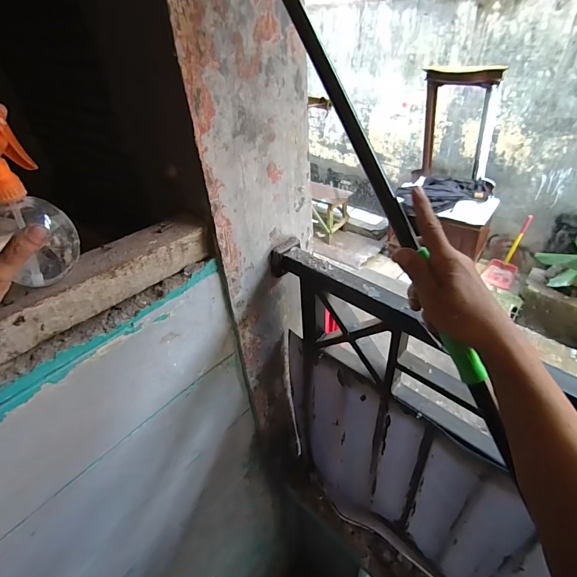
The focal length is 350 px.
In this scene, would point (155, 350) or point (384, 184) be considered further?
point (155, 350)

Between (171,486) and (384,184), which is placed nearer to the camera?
(384,184)

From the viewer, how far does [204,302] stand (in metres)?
0.60

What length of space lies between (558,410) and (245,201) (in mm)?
461

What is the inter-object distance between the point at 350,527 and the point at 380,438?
452mm

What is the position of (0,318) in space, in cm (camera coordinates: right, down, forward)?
(-31.8, 3.2, 39.4)

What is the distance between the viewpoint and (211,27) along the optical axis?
40.0 cm

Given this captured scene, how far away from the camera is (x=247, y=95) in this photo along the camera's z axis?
47.5 cm

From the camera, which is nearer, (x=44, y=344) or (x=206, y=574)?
(x=44, y=344)

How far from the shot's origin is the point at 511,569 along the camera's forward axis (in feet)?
2.08

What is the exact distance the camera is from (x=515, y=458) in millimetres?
333

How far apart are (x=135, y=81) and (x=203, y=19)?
290 millimetres

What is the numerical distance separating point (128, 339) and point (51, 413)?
0.13 metres

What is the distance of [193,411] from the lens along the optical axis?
2.291ft

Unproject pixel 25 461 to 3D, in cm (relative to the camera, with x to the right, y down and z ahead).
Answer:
(-34.4, 22.4, 47.5)

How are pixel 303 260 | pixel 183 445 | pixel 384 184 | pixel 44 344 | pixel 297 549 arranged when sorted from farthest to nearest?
1. pixel 297 549
2. pixel 183 445
3. pixel 303 260
4. pixel 44 344
5. pixel 384 184

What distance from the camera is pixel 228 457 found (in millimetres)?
870

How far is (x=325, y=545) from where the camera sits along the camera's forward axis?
1575 mm

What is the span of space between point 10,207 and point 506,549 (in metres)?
0.89

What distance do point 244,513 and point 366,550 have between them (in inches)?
13.92

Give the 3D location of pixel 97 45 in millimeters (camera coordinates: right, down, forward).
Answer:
(-309, -395, 553)

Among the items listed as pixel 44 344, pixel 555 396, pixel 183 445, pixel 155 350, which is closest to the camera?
pixel 555 396

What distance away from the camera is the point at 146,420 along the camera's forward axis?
24.10 inches
